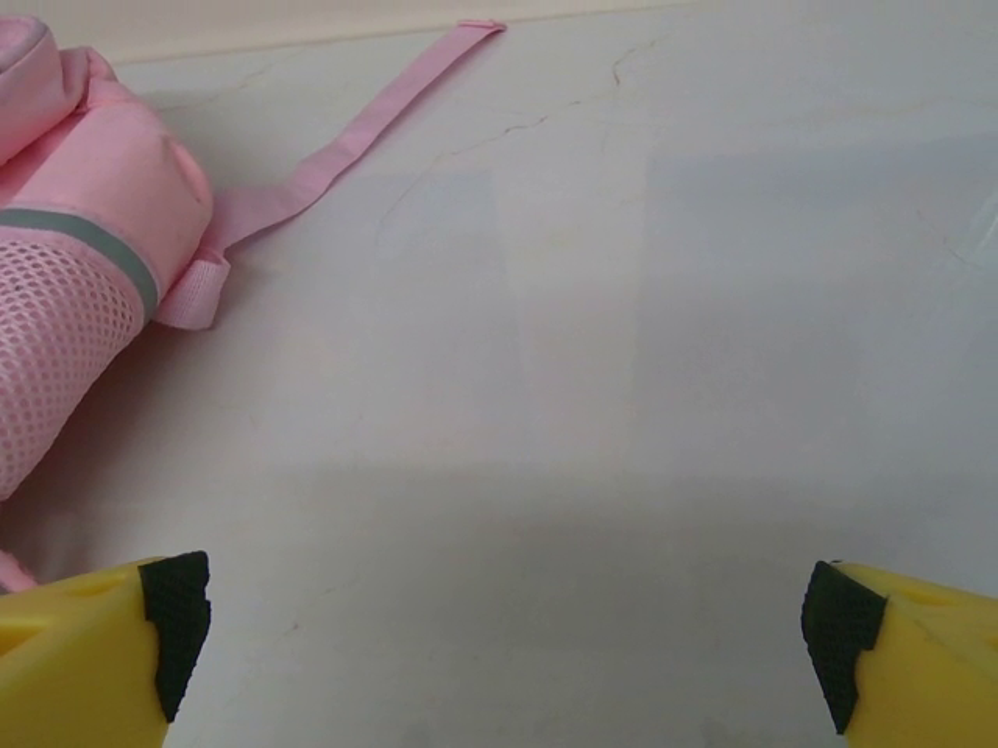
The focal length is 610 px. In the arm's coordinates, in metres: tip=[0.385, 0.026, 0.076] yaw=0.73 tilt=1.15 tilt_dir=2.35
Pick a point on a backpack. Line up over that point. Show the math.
Backpack: at (116, 226)
Going straight down, the gripper lands at: (534, 686)
Offset right in the picture ≈ -0.127 m
Offset up in the picture ≈ 0.126 m
Picture right, in the arm's axes = (cos(yaw), sin(yaw)) = (cos(0.73), sin(0.73)) = (0.745, 0.667)
Picture up, in the arm's axes = (-sin(yaw), cos(yaw)) = (-0.667, 0.745)
Move = offset right · picture right + offset up · picture up = -0.127 · (0.745, 0.667) + 0.126 · (-0.667, 0.745) = (-0.179, 0.009) m
Target = tip + move = (0.385, 0.026) + (-0.179, 0.009) = (0.206, 0.035) m
Distance to move = √((-0.179)² + 0.009²) = 0.179 m
Lined up to begin with (within 0.02 m)? 0.179 ≥ 0.02, so no
